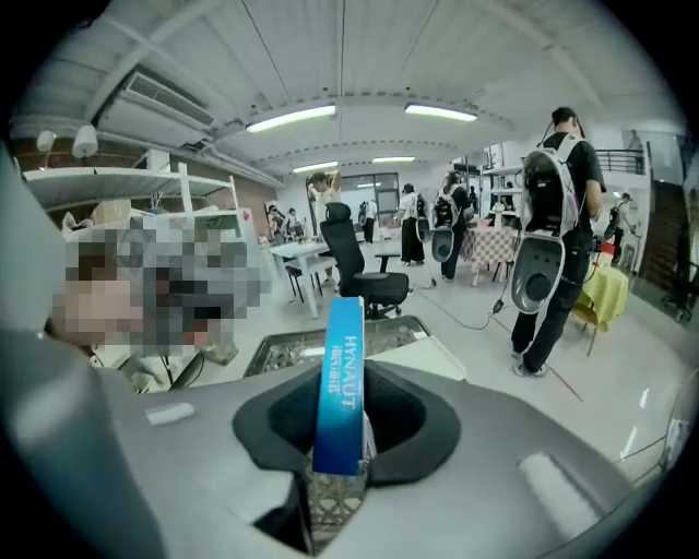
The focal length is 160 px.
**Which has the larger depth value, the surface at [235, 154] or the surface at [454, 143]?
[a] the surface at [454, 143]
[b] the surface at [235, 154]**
[a]

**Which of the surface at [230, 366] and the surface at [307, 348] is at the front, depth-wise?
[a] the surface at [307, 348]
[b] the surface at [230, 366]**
[a]

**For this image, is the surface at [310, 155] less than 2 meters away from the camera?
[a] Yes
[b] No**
[b]

